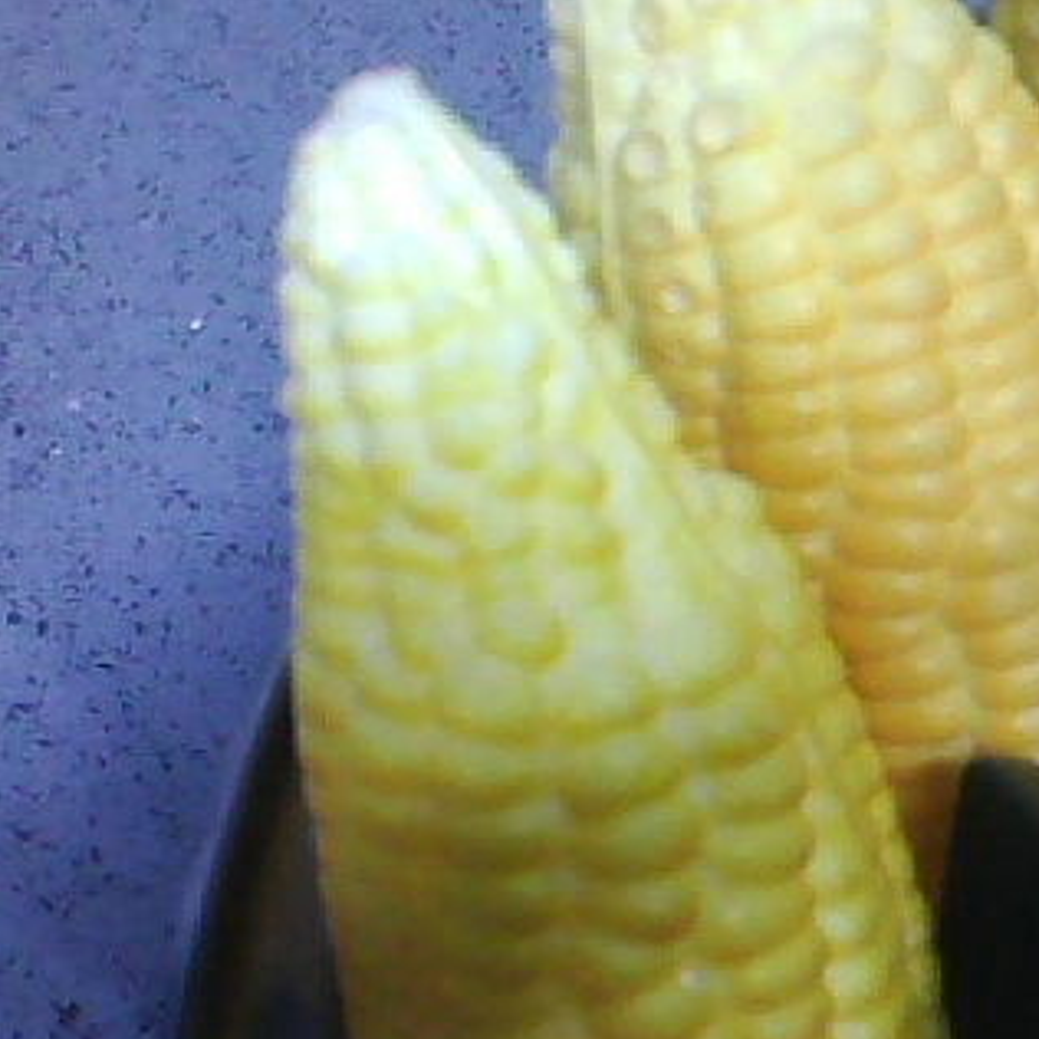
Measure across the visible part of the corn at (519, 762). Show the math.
True size ≈ 3.4 cm
Endpoints: (321, 827), (835, 661)
Size in the image = sqrt((835 - 321)^2 + (827 - 661)^2) = 540 px
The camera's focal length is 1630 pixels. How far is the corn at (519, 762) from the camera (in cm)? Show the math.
Distance from the camera = focal length * true size / size in the image = 1630 * 3.4 / 540 = 10.3 cm
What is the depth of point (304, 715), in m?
0.102
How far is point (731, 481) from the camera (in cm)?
10.2
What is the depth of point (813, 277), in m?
0.121
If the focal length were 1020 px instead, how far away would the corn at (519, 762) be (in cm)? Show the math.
Distance from the camera = focal length * true size / size in the image = 1020 * 3.4 / 540 = 6.4 cm
